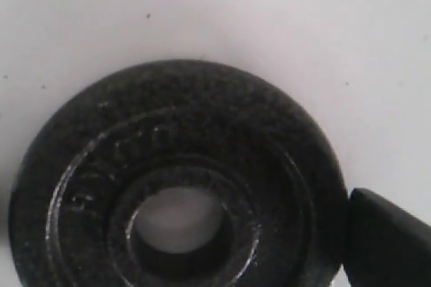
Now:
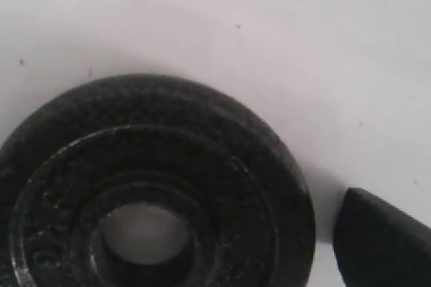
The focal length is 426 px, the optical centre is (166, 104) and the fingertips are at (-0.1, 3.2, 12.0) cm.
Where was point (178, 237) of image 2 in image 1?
[210, 225]
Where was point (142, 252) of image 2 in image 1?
[171, 241]
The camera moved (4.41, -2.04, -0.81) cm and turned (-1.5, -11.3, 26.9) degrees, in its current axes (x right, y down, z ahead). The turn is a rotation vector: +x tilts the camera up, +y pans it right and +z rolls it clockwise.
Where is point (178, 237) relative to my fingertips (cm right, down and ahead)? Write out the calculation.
Match in image 1: (210, 225)
Lens distortion: small
Without the rotation = (210, 225) rotated by (1.5, 11.3, -26.9) degrees = (345, 165)
Shift in x = 345 - 178 = 167 px
Pixels from centre = 345 - 166 = 179 px
Depth = (focal length * move right - pixels from centre * move ahead) / shift = (426 * 4.41 - 179 * (-0.81)) / 167 = (1878.66 - (-144.99)) / 167 = 2023.65 / 167 = 12.1 cm
Right of the camera = (x - centre x) * depth / focal length = (178 - 166) * 12.1 / 426 = 0.3 cm
Down from the camera = (y - centre y) * depth / focal length = (237 - 104) * 12.1 / 426 = 3.8 cm
From the fingertips = (right, down, depth) - fingertips = (0.3, 3.8, 12.1) - (-0.1, 3.2, 12.0) = (0.4, 0.6, 0.1) cm
Between the fingers? yes
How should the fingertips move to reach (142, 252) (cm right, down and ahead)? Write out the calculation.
Match in image 1: (171, 241)
Lens distortion: small
Without the rotation = (171, 241) rotated by (1.5, 11.3, -26.9) degrees = (314, 197)
Shift in x = 314 - 142 = 172 px
Pixels from centre = 314 - 166 = 148 px
Depth = (focal length * move right - pixels from centre * move ahead) / shift = (426 * 4.41 - 148 * (-0.81)) / 172 = (1878.66 - (-119.88)) / 172 = 1998.54 / 172 = 11.6 cm
Right of the camera = (x - centre x) * depth / focal length = (142 - 166) * 11.6 / 426 = -0.7 cm
Down from the camera = (y - centre y) * depth / focal length = (252 - 104) * 11.6 / 426 = 4.0 cm
From the fingertips = (right, down, depth) - fingertips = (-0.7, 4.0, 11.6) - (-0.1, 3.2, 12.0) = (-0.6, 0.8, -0.4) cm
Between the fingers? yes
